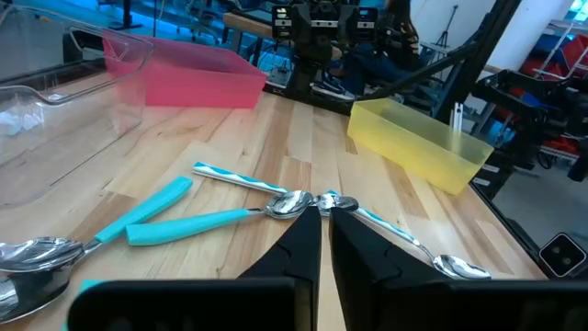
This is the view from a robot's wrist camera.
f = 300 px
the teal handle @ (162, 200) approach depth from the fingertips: 6 in.
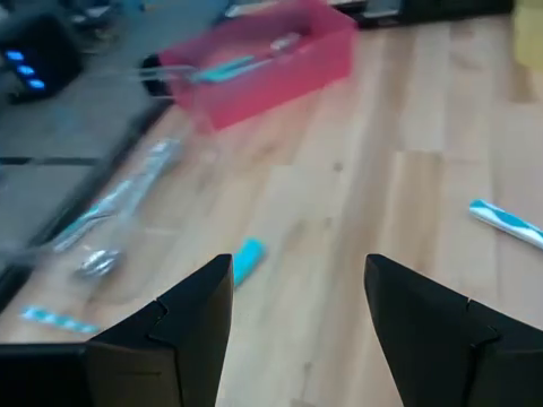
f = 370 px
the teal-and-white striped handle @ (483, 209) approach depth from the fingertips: 7 in.
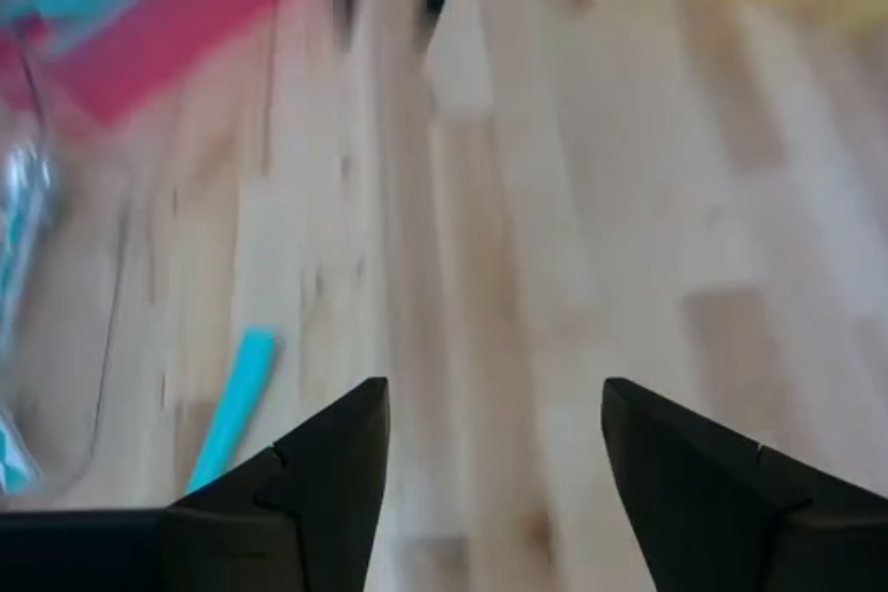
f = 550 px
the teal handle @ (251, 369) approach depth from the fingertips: 7 in.
